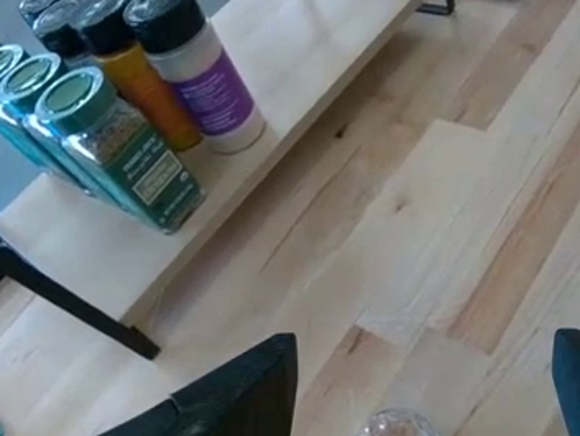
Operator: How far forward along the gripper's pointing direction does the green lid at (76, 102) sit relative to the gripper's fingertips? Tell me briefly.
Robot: Roughly 20.7 cm.
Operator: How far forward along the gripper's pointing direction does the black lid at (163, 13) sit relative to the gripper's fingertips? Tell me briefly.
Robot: Roughly 24.8 cm.
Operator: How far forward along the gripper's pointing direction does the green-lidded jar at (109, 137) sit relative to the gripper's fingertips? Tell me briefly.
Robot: Roughly 21.6 cm.
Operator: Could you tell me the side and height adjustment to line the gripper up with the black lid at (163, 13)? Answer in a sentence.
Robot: The move is 13.4 cm left and 8.8 cm up.
